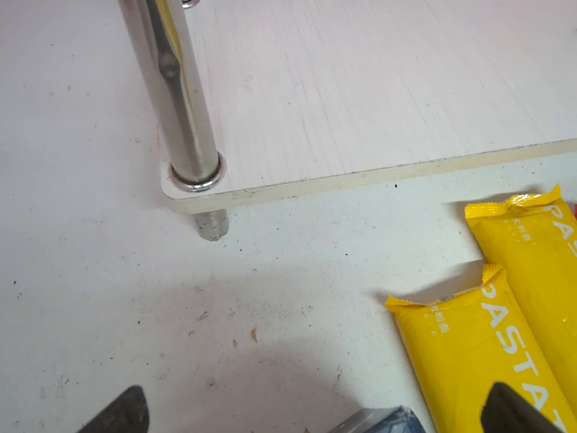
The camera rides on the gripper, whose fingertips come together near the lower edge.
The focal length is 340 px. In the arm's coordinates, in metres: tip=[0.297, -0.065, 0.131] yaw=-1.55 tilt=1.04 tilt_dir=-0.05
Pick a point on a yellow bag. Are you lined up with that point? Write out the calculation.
Yellow bag: pixel (470, 344)
Where the gripper would land if lowered vertically: (285, 430)
Offset right in the picture ~ 0.109 m
Offset up in the picture ~ 0.041 m
Picture right, in the arm's axes = (cos(yaw), sin(yaw)) = (cos(-1.55), sin(-1.55)) = (0.021, -1.000)
Picture up, in the arm's axes = (-sin(yaw), cos(yaw)) = (1.000, 0.021)
Move = offset right * picture right + offset up * picture up = 0.109 * (0.021, -1.000) + 0.041 * (1.000, 0.021) = (0.043, -0.108) m
Goal = tip + move = (0.297, -0.065) + (0.043, -0.108) = (0.340, -0.173) m
Distance to move = sqrt(0.043**2 + (-0.108)**2) = 0.116 m
Lined up (within 0.02 m)? 0.116 >= 0.02, so no
